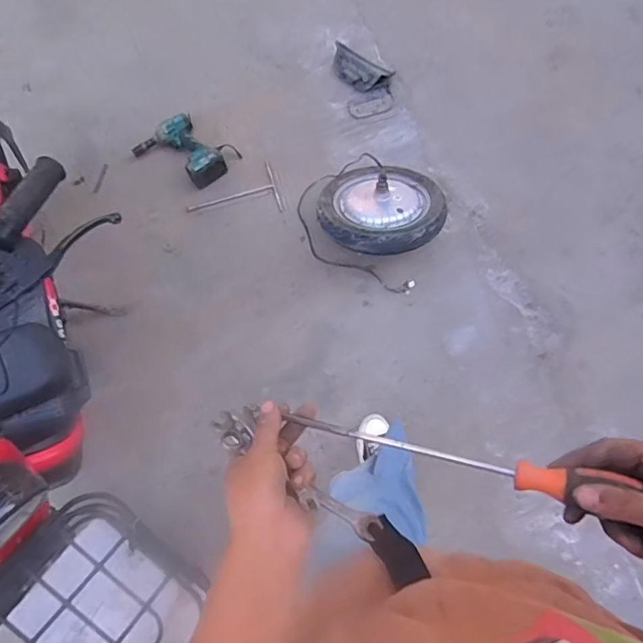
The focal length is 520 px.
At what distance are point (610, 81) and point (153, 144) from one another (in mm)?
1499

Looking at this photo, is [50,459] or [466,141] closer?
[50,459]

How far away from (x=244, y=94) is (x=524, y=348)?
1.18 metres

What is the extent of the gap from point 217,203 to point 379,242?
53.9 cm

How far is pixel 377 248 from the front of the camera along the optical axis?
134.7 centimetres

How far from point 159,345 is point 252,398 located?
301 millimetres

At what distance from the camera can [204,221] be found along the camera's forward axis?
1557mm

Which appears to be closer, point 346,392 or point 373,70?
point 346,392

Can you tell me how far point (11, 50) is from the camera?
1.74 m

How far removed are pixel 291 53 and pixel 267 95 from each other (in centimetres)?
17.7

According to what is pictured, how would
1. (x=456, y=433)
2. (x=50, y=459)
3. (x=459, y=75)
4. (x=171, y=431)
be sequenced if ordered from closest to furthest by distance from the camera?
(x=50, y=459), (x=171, y=431), (x=456, y=433), (x=459, y=75)

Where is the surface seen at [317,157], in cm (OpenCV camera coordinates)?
(-1.2, -52.9, 167.8)

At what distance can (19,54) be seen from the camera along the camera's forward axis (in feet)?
5.66

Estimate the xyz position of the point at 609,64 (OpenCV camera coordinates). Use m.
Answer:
(0.969, -0.864, 1.746)

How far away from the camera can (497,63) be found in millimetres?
1686

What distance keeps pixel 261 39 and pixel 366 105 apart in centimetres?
44.7

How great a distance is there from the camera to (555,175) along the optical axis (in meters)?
1.62

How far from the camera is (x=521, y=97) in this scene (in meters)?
1.69

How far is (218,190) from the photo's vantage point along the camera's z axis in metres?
1.57

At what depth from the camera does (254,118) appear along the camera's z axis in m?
1.68

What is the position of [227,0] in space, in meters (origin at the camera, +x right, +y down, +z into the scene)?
(-0.324, -1.114, 1.801)

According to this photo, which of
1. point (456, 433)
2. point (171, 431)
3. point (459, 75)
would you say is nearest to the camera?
point (171, 431)

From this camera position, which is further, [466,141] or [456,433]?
[466,141]
